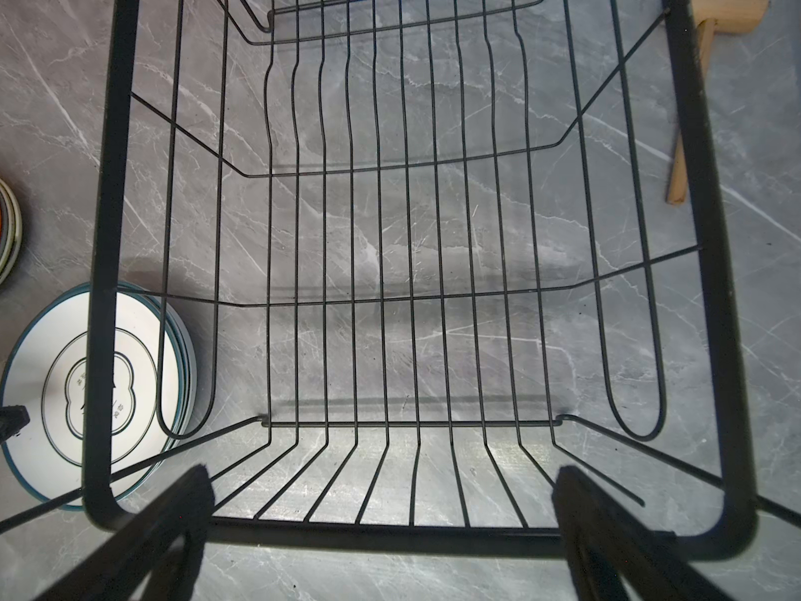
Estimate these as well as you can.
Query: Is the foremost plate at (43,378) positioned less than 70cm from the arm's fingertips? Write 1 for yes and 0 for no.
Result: 1
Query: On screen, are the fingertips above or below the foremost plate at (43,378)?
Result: below
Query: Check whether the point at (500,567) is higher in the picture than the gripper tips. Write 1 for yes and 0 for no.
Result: 0
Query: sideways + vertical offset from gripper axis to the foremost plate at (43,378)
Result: left 33.7cm, down 13.5cm
